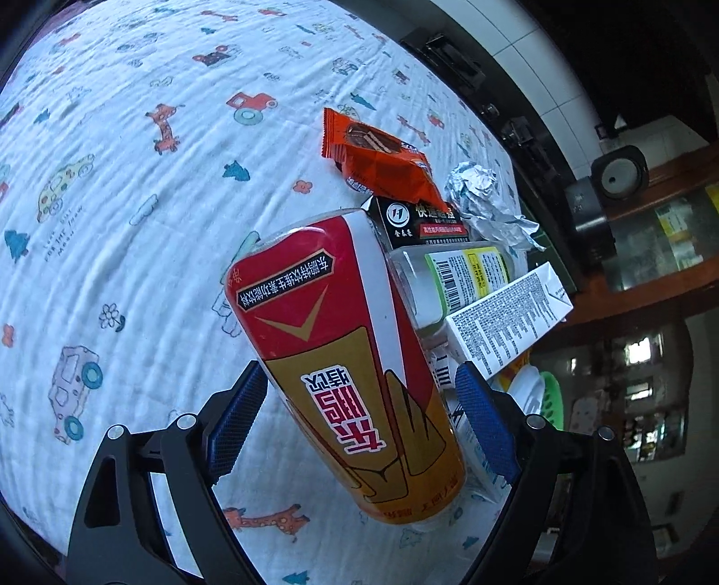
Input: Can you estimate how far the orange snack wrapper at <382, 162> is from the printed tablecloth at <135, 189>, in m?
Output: That's roughly 0.156 m.
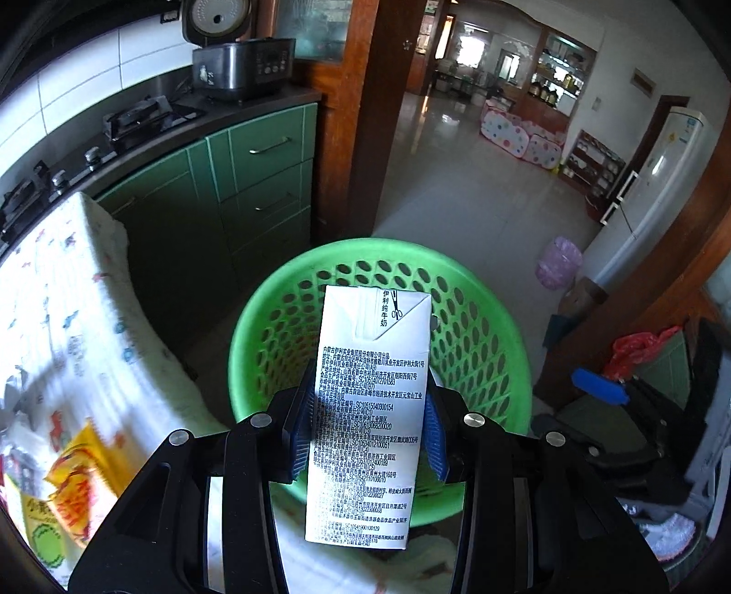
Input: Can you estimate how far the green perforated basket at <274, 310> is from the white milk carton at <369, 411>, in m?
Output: That's roughly 0.185 m.
